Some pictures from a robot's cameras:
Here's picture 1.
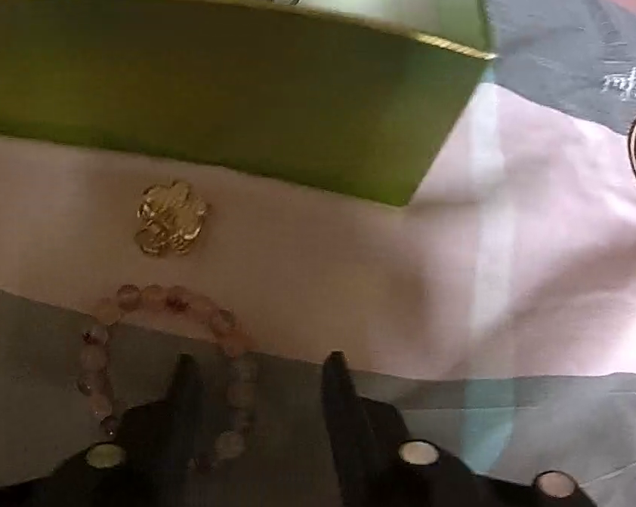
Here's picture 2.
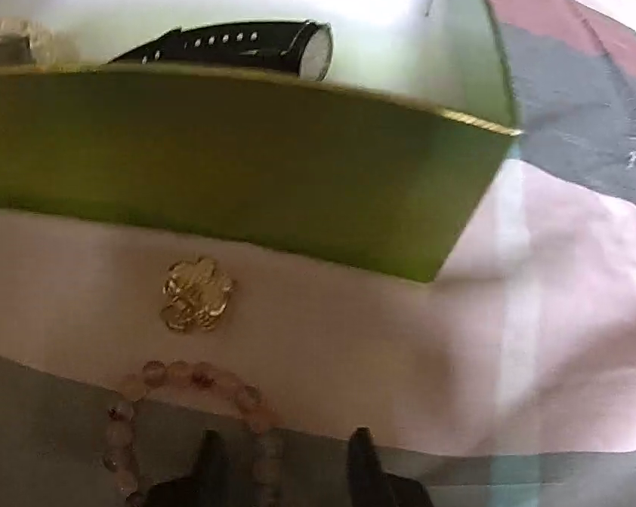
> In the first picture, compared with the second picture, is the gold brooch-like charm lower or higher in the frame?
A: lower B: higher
B: higher
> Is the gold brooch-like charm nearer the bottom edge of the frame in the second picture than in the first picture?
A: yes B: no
A: yes
